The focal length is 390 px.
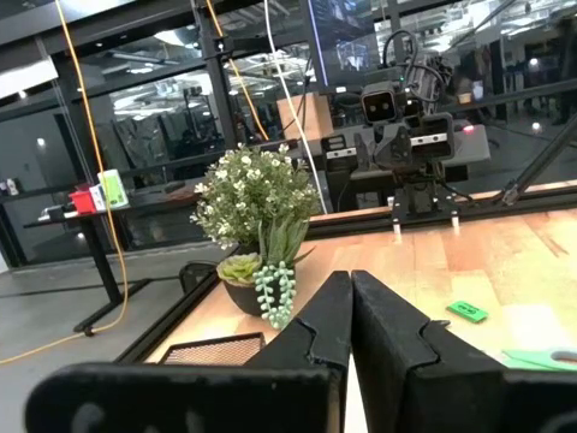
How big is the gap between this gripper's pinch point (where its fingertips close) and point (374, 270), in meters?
0.506

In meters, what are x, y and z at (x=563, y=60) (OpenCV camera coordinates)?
(2.162, -1.226, 2.908)

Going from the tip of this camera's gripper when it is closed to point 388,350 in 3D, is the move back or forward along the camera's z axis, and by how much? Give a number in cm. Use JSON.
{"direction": "back", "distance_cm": 4.3}

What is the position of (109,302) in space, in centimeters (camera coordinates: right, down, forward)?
(-129.3, 62.7, 290.6)

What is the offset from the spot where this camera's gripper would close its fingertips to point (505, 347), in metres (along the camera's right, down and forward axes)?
(0.193, 0.106, 0.252)

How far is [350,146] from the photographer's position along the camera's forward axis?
57.6cm

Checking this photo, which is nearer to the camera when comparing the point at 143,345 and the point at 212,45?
the point at 143,345

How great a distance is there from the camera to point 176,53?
3.532 meters

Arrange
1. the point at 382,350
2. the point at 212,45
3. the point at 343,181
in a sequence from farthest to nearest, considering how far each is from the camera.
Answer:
the point at 212,45
the point at 343,181
the point at 382,350

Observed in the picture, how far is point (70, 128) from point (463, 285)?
4035 millimetres

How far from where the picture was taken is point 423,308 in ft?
1.511

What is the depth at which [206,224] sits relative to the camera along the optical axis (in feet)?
1.935

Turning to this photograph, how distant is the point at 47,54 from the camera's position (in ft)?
11.514

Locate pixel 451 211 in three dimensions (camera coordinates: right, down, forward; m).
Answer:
(0.303, -0.010, 0.704)

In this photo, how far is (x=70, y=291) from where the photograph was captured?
3396mm

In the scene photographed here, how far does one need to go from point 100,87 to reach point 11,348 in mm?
2343

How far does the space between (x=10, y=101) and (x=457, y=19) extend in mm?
4036

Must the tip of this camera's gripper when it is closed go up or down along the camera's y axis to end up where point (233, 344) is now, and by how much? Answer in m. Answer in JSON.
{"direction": "down", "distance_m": 0.112}

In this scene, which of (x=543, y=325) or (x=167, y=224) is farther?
(x=167, y=224)

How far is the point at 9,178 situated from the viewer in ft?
13.079

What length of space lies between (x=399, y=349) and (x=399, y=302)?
0.78 inches

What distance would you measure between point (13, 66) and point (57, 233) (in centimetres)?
158.9

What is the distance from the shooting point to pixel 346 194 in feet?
3.563

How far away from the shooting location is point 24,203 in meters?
4.051

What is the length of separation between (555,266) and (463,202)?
0.897 feet

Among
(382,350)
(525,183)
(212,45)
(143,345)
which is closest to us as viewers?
(382,350)
